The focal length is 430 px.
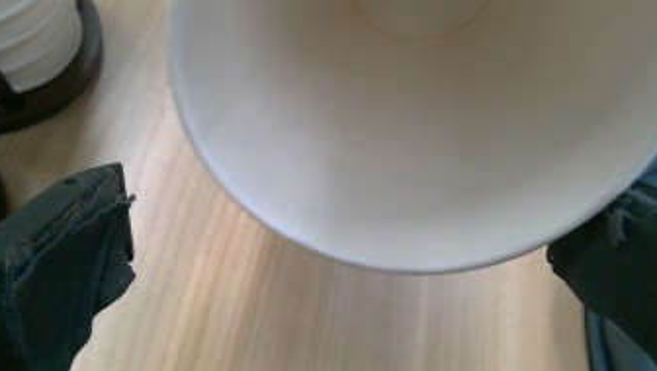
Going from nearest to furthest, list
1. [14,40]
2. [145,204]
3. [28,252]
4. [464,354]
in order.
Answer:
[28,252], [14,40], [145,204], [464,354]

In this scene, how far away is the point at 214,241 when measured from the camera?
0.645 ft

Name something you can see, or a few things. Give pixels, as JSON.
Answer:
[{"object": "cup", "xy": [429, 82]}]

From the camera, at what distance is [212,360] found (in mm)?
178

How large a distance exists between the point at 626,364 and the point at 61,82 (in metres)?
0.30

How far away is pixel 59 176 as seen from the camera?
184 mm

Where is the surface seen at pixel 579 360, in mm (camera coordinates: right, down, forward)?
(132, 92, 236)

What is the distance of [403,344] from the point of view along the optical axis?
208mm

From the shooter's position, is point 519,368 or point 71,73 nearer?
point 71,73

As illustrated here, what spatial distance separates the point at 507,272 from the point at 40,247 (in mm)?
234

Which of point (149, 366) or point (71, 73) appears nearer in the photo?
point (149, 366)

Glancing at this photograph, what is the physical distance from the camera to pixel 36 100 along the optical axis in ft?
0.60

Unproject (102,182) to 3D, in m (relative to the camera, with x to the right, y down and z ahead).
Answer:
(-0.043, -0.001, 0.077)

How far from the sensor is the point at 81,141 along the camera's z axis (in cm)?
19.3

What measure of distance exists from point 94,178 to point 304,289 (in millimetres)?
139

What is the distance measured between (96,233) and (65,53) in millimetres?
156

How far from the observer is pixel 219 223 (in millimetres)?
201

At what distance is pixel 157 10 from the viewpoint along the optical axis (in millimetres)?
235
